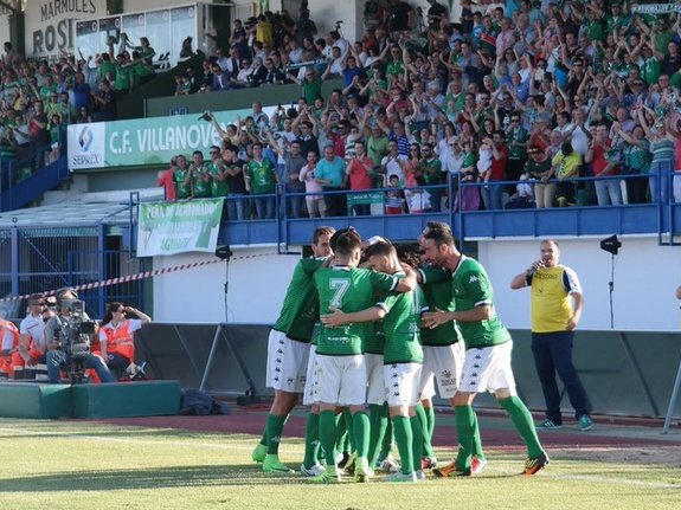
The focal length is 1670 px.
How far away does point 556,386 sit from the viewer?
17.8 meters

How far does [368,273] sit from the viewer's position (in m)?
12.8

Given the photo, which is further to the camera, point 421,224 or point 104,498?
point 421,224

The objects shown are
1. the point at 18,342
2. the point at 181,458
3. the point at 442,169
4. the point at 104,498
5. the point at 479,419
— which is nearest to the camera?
the point at 104,498

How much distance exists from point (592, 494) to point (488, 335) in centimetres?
164

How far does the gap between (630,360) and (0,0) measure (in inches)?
1405

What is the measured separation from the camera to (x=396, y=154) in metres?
30.3

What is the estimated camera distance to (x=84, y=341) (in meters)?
20.8

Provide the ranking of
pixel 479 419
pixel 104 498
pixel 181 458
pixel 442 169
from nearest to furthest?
pixel 104 498 < pixel 181 458 < pixel 479 419 < pixel 442 169

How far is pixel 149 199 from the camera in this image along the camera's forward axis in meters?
36.1

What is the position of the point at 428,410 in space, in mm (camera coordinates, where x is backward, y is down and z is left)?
(-13810, 1287, -727)

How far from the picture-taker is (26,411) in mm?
19870

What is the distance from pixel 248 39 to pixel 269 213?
8.10 m

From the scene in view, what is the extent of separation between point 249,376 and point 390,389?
9.70 m

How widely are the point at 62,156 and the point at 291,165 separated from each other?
36.5 feet

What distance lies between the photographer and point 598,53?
29.1 metres

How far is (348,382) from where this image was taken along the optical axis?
1287 centimetres

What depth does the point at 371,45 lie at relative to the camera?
115 ft

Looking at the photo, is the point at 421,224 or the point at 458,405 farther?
the point at 421,224

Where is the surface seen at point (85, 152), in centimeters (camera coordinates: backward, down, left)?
(-4076, -250, 618)

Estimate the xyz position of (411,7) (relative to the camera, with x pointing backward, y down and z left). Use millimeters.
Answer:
(-37346, -5548, -1592)

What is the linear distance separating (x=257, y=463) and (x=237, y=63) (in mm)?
25069

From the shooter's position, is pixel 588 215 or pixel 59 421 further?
pixel 588 215
